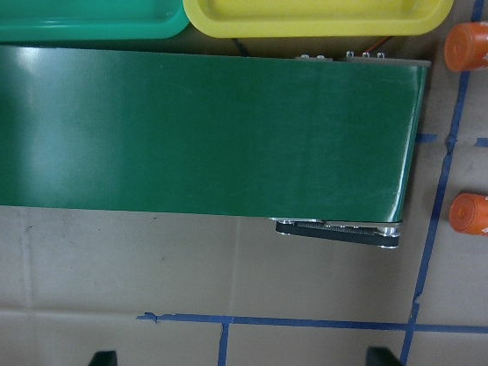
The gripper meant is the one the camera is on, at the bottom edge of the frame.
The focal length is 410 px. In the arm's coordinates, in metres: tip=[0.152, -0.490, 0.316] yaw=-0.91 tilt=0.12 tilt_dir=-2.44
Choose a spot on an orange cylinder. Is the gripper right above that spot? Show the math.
Orange cylinder: pixel (467, 39)
Spot straight below the gripper: (220, 218)
Offset right in the image ≈ 0.245 m
Offset up in the image ≈ 0.170 m
Image right, in the arm's axes = (cos(yaw), sin(yaw)) = (cos(-0.91), sin(-0.91)) = (0.614, -0.790)
Image up, in the arm's axes = (-sin(yaw), cos(yaw)) = (0.790, 0.614)
Move = offset right × image right + offset up × image up = 0.245 × (0.614, -0.790) + 0.170 × (0.790, 0.614) = (0.285, -0.089) m
Target = tip + move = (0.152, -0.490) + (0.285, -0.089) = (0.437, -0.579) m
Length of the move = √(0.285² + (-0.089)²) = 0.299 m
Lined up (within 0.02 m)? 0.299 ≥ 0.02, so no
